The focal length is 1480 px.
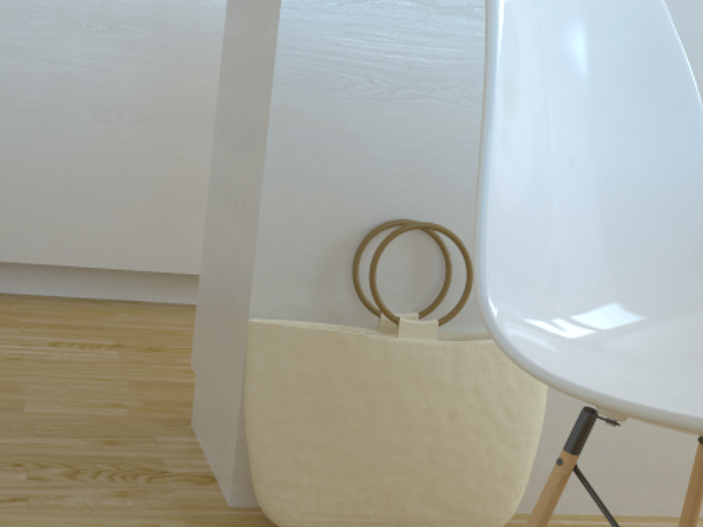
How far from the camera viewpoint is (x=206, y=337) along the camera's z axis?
281cm

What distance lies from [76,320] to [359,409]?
173 cm

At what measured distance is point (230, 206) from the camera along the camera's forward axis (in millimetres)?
2655

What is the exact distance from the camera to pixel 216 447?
102 inches

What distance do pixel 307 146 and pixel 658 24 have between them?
88cm

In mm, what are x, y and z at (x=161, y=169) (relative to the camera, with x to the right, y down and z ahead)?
(-523, -260, 4115)

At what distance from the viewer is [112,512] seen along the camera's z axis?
7.68ft

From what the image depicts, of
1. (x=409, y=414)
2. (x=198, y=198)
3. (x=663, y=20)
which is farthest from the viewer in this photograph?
(x=198, y=198)

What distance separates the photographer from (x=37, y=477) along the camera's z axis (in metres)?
2.49

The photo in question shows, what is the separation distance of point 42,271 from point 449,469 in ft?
6.93

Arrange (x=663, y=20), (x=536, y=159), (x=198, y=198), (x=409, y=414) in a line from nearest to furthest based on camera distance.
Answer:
(x=536, y=159) < (x=663, y=20) < (x=409, y=414) < (x=198, y=198)

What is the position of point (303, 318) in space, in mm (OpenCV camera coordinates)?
(-76, 88, 2403)

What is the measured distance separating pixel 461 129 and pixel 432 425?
48 cm

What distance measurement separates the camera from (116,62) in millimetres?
4042

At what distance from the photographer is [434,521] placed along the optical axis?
236cm

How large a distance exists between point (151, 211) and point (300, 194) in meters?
1.82

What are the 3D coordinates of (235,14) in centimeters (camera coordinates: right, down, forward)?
(-22, -47, 278)

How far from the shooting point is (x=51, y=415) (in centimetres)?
289

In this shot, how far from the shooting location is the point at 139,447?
2.73m

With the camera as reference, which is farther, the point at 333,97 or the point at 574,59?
the point at 333,97

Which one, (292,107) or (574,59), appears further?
(292,107)

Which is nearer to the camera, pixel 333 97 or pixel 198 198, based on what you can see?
pixel 333 97

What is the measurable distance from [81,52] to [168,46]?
23 cm
